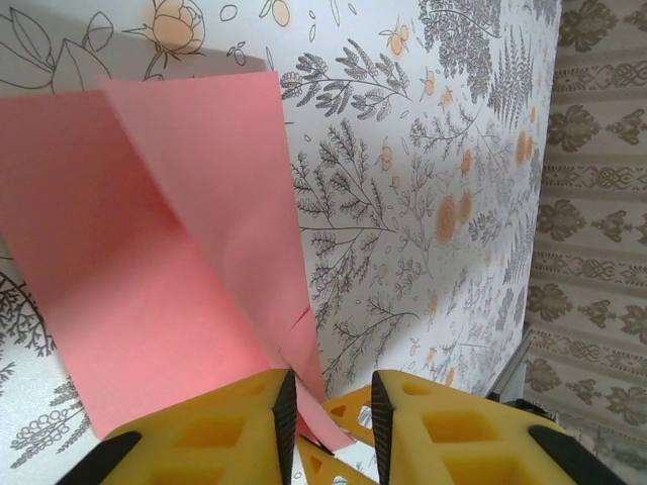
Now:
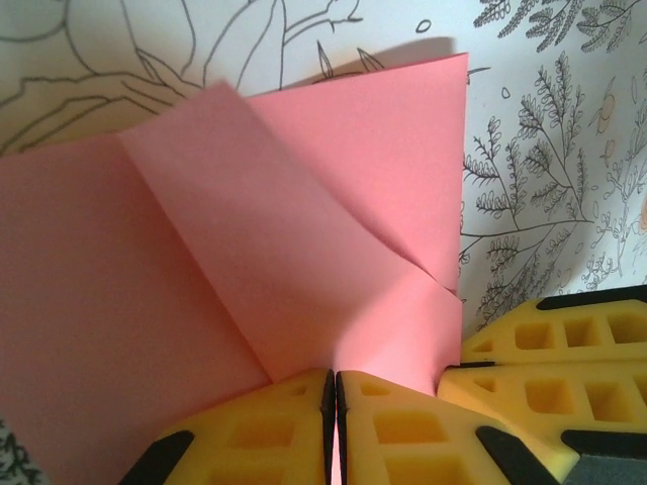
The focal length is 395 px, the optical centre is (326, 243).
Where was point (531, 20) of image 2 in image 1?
[318, 99]
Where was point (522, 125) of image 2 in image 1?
[323, 159]
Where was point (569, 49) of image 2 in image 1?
[348, 116]
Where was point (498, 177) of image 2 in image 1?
[311, 190]
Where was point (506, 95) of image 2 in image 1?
[308, 139]
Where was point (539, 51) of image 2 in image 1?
[327, 116]
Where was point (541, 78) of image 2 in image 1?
[331, 131]
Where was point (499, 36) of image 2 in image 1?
[298, 106]
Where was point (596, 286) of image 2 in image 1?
[411, 283]
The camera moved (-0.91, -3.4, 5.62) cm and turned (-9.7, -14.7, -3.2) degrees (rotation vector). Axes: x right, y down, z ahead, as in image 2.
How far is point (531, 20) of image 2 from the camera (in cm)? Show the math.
Match in image 1: (318, 99)
Lens distortion: small
With the camera's turn undone = (318, 99) rotated by (9.7, 14.7, 3.2) degrees = (436, 14)
Disparity in x = 436 − 531 = -95 px
Pixels from centre = 436 − 326 = 110 px
Depth = (focal length × move right − pixels from centre × move ahead) / disparity = (395 × (-0.91) − 110 × 5.62) / (-95) = (-359.45 − 618.2) / (-95) = -977.65 / (-95) = 10.3 cm
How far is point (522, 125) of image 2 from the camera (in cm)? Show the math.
Match in image 1: (323, 159)
Lens distortion: small
With the camera's turn undone = (323, 159) rotated by (9.7, 14.7, 3.2) degrees = (437, 84)
Disparity in x = 437 − 522 = -85 px
Pixels from centre = 437 − 326 = 111 px
Depth = (focal length × move right − pixels from centre × move ahead) / disparity = (395 × (-0.91) − 111 × 5.62) / (-85) = (-359.45 − 623.82) / (-85) = -983.27 / (-85) = 11.6 cm
